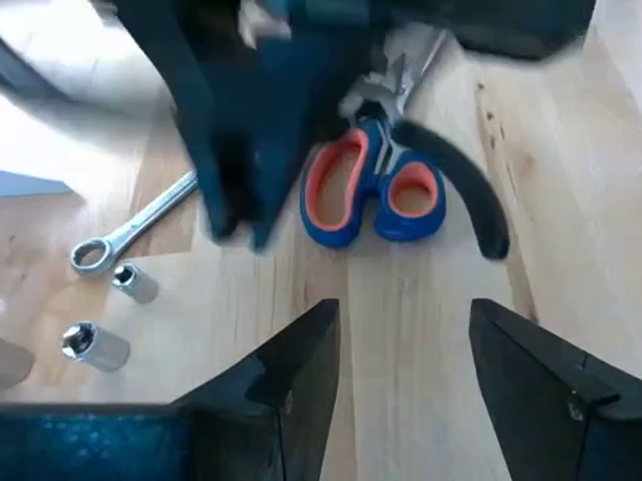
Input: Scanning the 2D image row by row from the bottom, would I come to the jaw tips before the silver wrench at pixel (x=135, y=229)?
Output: Yes
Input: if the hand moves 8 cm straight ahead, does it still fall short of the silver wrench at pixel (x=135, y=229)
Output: Yes
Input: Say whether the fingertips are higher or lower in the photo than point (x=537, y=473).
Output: Higher
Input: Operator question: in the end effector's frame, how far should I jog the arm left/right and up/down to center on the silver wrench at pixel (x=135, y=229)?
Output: 14.6 cm to the left / 2.1 cm down
